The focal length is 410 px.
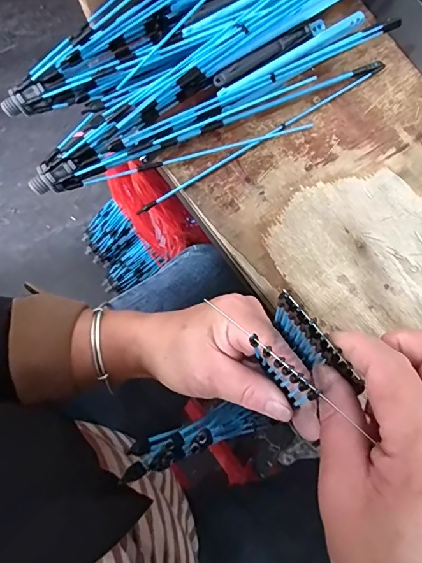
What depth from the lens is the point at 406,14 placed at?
35.3 centimetres

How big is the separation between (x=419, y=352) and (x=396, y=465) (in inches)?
1.92

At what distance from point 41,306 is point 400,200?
29.0 centimetres

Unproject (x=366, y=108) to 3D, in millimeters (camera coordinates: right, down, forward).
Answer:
(144, -161, 350)

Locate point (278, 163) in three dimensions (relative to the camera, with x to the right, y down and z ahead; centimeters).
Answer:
(5.9, -10.3, 34.1)

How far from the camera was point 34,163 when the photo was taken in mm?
1277

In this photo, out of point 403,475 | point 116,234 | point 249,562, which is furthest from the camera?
point 116,234

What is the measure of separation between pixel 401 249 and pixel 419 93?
15.8 cm

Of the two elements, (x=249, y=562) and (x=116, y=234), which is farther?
(x=116, y=234)

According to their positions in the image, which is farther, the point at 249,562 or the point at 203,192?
the point at 249,562

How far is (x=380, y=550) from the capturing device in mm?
145

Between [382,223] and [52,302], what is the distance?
26.0 centimetres

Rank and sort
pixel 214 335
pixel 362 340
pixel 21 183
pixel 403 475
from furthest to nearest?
pixel 21 183 → pixel 214 335 → pixel 362 340 → pixel 403 475

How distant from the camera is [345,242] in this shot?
0.325 meters

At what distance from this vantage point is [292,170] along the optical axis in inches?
13.36

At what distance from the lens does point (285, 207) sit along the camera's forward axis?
0.332 m

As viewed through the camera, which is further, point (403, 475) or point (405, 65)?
point (405, 65)

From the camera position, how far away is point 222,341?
246 mm

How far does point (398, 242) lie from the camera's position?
12.71 inches

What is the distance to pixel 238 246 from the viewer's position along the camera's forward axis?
0.327 meters

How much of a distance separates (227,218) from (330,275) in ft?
0.312

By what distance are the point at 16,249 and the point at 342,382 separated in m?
1.197

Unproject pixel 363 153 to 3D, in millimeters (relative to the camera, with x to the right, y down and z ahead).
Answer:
(134, -114, 339)
